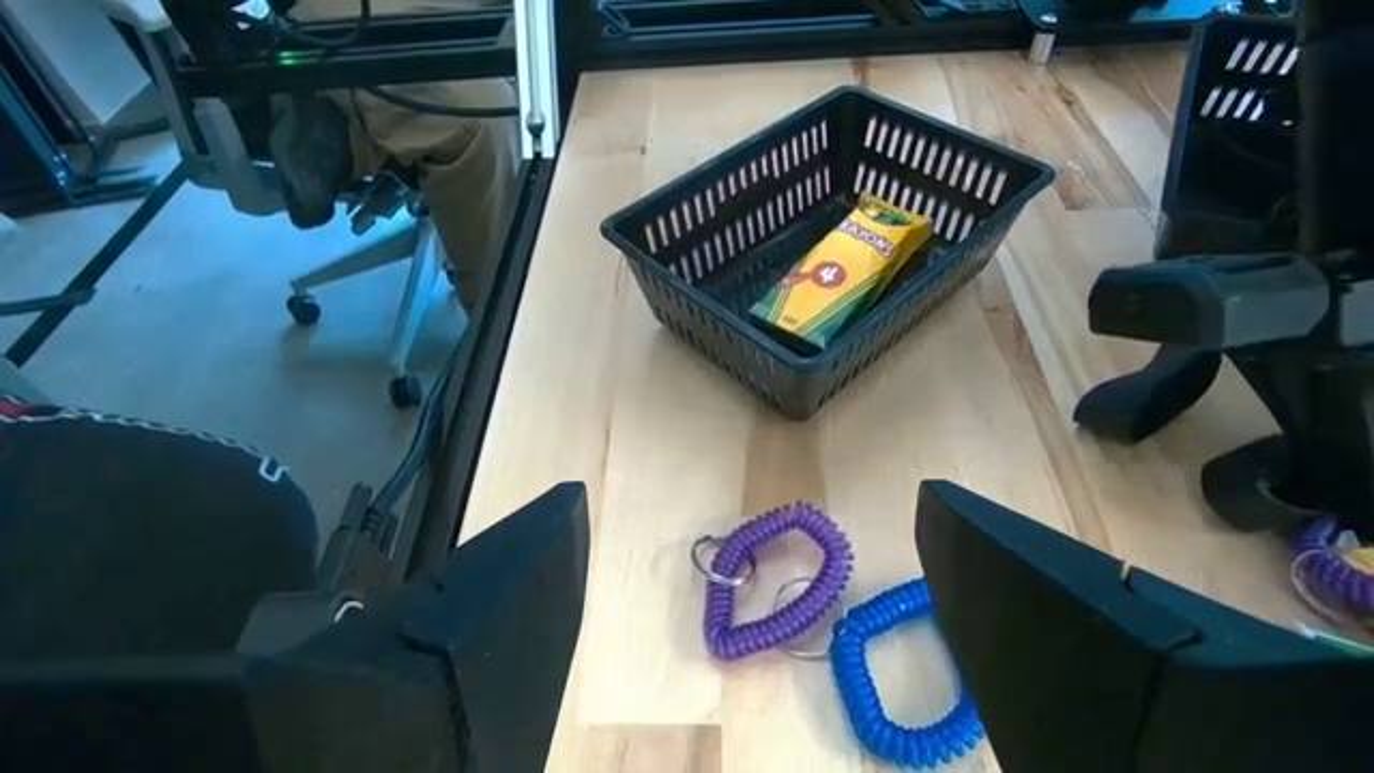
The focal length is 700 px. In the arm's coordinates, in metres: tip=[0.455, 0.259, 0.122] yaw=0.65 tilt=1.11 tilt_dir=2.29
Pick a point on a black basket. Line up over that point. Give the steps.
Black basket: pixel (722, 228)
Spot straight below the gripper: (794, 742)
Gap right in the image ≈ -0.014 m
Gap up in the image ≈ 0.208 m
Image right, in the arm's axes = (cos(yaw), sin(yaw)) = (cos(0.65), sin(0.65)) = (0.796, 0.605)
Image up, in the arm's axes = (-sin(yaw), cos(yaw)) = (-0.605, 0.796)
Move = gap right * image right + gap up * image up = -0.014 * (0.796, 0.605) + 0.208 * (-0.605, 0.796) = (-0.137, 0.157) m
Target = tip + move = (0.455, 0.259) + (-0.137, 0.157) = (0.318, 0.416) m
Distance to move = sqrt((-0.137)^2 + 0.157^2) = 0.208 m
Already lined up (within 0.02 m)? 0.208 >= 0.02, so no
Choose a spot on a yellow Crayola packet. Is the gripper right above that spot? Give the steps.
Yellow Crayola packet: pixel (851, 265)
Spot straight below the gripper: (794, 742)
Gap right in the image ≈ 0.041 m
Gap up in the image ≈ 0.185 m
Image right, in the arm's axes = (cos(yaw), sin(yaw)) = (cos(0.65), sin(0.65)) = (0.796, 0.605)
Image up, in the arm's axes = (-sin(yaw), cos(yaw)) = (-0.605, 0.796)
Move = gap right * image right + gap up * image up = 0.041 * (0.796, 0.605) + 0.185 * (-0.605, 0.796) = (-0.079, 0.172) m
Target = tip + move = (0.455, 0.259) + (-0.079, 0.172) = (0.376, 0.431) m
Distance to move = sqrt((-0.079)^2 + 0.172^2) = 0.189 m
Lined up (within 0.02 m)? 0.189 >= 0.02, so no
